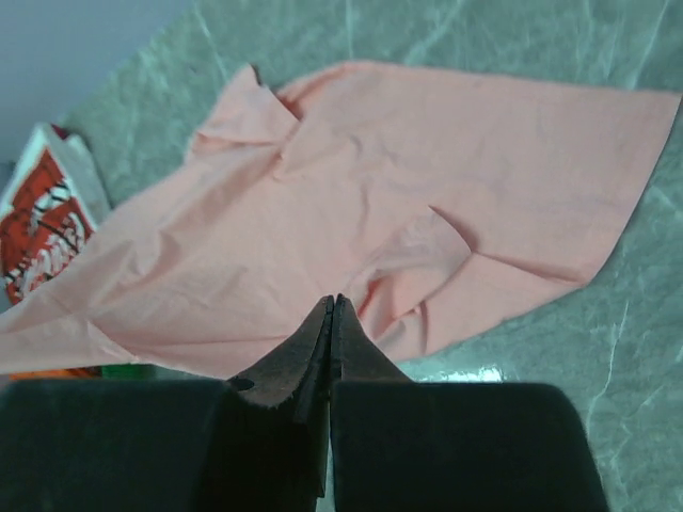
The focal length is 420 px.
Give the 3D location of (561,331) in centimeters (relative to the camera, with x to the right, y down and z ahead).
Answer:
(18.7, 6.8, 36.8)

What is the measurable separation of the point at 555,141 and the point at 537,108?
0.111 feet

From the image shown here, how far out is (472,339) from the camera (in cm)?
40.6

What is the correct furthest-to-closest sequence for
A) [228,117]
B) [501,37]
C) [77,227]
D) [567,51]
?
[77,227]
[228,117]
[501,37]
[567,51]

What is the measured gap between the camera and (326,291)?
48.2cm

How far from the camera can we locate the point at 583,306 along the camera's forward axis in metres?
0.360

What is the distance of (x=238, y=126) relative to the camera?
1.649 ft

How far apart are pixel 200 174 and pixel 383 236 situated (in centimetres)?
25.3

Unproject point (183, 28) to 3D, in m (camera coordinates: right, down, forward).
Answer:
(-0.231, -0.312, 0.575)

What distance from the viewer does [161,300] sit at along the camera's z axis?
60.9 centimetres

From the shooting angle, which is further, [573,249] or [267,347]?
[267,347]

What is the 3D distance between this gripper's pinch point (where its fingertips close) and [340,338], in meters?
0.047

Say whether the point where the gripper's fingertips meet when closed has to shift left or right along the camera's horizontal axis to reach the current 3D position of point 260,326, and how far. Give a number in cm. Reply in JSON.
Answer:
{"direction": "left", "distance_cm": 10.7}

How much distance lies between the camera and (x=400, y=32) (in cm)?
42.6

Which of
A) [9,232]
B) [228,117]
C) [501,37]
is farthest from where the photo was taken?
[9,232]

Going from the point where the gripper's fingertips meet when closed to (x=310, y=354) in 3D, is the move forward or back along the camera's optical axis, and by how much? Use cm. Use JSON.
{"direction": "back", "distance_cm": 5.7}

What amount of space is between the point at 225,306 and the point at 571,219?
42.0 cm

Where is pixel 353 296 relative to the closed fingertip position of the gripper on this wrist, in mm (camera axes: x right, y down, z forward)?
(9, 24, 273)

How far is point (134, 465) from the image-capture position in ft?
0.098

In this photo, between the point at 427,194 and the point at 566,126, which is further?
the point at 427,194

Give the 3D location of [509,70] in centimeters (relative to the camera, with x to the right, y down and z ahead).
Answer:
(14.5, -16.7, 37.9)

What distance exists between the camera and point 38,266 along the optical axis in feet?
2.241

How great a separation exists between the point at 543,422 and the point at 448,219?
39.2 centimetres

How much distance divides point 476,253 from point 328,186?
0.180m

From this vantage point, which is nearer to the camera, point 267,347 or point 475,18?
point 475,18

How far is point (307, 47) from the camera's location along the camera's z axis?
48.0cm

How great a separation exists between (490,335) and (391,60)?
295mm
